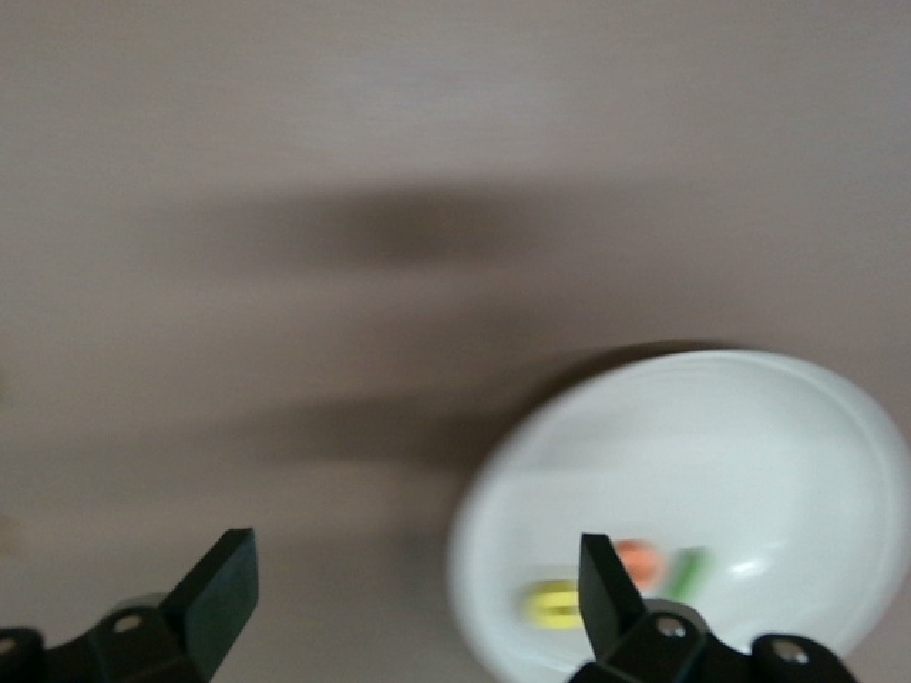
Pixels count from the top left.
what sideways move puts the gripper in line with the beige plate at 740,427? For the beige plate at 740,427: 13.8 cm right.
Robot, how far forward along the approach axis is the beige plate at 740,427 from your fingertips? 8.3 cm or so.
